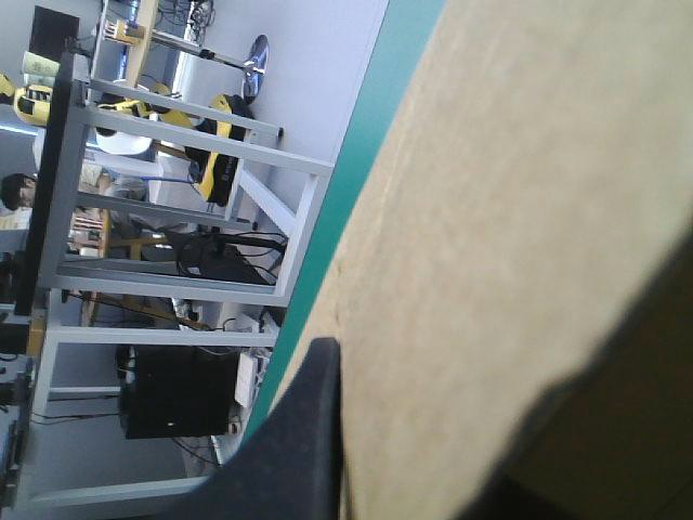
Operator: What's the range from the camera to point 211,272?
A: 0.70 m
B: 0.38 m
C: 1.31 m
D: 2.43 m
Robot: D
Operator: Depth of point 171,352 from the viewer?
A: 2.33 m
B: 4.70 m
Robot: A
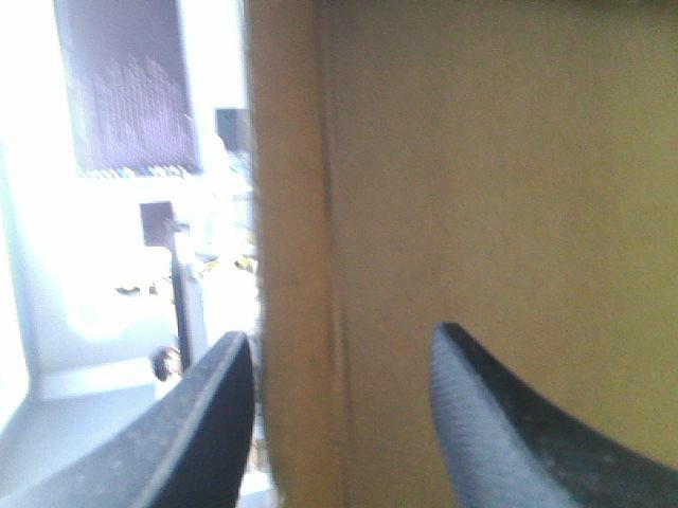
Operator: What's the range from the camera to point 192,286?
A: 1.09 m
B: 0.58 m
C: 3.87 m
D: 2.05 m
Robot: D
Operator: Depth of point 519,491 from the viewer?
A: 0.04 m
B: 0.07 m
Robot: B
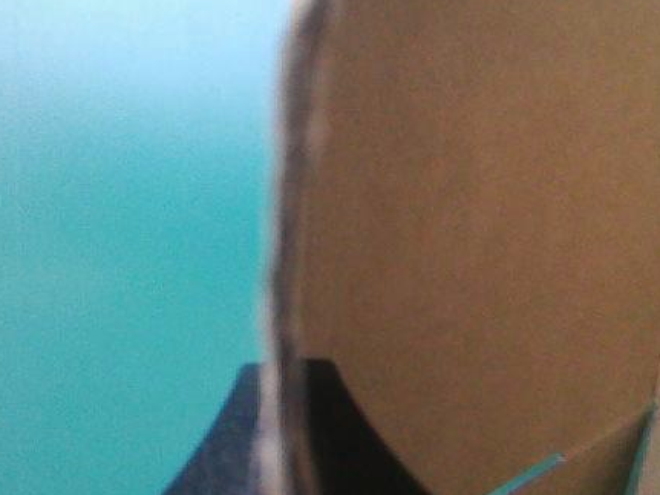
Operator: What's the range from the camera to point 167,268?
A: 0.42 m
B: 1.70 m
C: 1.07 m
D: 0.67 m
Robot: A
Operator: Depth of point 357,480 from the viewer?
A: 0.08 m
B: 0.05 m
Robot: A
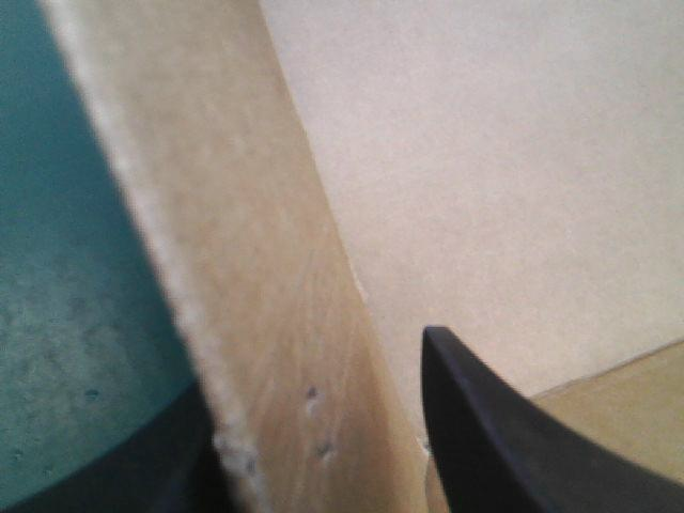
Operator: What's the range from the camera to point 553,26?
A: 0.68 m
B: 1.34 m
C: 0.18 m
D: 0.35 m
Robot: C
Operator: Depth of point 573,47 from the viewer?
A: 0.09 m
B: 0.35 m
C: 0.18 m
D: 0.70 m
Robot: C
